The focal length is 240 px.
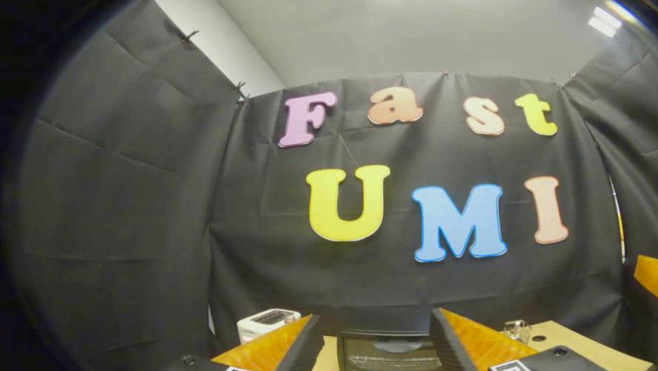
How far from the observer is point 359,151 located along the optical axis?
105.1cm

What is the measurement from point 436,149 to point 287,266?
2.752 feet

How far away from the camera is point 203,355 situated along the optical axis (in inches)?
26.49

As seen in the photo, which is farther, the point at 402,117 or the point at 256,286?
the point at 402,117

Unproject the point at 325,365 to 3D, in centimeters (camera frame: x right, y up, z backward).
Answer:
(-4.0, -61.6, -53.2)

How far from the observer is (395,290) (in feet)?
2.459

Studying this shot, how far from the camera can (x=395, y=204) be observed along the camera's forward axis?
889mm

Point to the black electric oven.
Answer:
(384, 357)

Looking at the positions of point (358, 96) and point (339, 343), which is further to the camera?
point (358, 96)

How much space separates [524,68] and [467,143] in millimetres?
2196

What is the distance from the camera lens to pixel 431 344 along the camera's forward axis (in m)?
0.375

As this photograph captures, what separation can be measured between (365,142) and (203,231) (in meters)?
0.897

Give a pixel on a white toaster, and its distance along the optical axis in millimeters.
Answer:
(267,323), 575 millimeters

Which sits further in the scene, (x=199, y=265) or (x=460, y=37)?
(x=460, y=37)

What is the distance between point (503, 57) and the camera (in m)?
1.722

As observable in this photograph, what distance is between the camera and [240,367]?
6.8cm

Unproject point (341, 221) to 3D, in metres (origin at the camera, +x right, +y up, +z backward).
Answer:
(0.049, -0.160, -0.913)

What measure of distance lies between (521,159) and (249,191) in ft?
4.173

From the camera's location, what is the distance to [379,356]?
0.417m
